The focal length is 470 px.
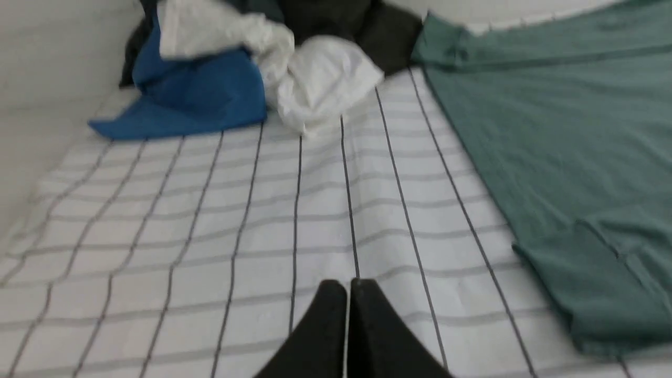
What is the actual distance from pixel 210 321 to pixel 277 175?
0.592ft

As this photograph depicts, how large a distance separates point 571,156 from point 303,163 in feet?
0.814

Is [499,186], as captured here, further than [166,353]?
Yes

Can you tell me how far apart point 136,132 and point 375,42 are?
1.058 ft

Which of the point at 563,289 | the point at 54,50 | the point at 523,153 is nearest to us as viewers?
the point at 563,289

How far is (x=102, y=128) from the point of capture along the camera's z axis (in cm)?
58.7

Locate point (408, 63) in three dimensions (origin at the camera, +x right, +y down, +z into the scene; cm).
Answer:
(9.4, -17.6, 63.5)

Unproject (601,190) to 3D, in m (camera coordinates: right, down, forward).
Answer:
(0.210, -0.003, 0.380)

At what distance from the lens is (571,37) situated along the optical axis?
0.663 meters

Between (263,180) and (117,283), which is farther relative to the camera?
(263,180)

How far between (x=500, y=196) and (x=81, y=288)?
343 mm

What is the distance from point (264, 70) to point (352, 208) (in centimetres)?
26.2

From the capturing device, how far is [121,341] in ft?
1.066

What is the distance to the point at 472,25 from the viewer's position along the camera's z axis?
0.748 metres

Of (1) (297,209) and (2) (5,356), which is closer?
(2) (5,356)

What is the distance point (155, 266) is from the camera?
0.383m

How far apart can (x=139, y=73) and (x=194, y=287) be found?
1.340 ft

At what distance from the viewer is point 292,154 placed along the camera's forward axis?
49.8 cm

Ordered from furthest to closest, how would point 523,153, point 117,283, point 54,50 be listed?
point 54,50, point 523,153, point 117,283

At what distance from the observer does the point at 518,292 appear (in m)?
0.310

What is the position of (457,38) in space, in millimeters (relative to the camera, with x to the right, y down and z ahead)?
(166, -219, 665)

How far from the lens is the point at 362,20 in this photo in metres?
0.637

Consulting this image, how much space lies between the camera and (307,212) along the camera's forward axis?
16.12 inches
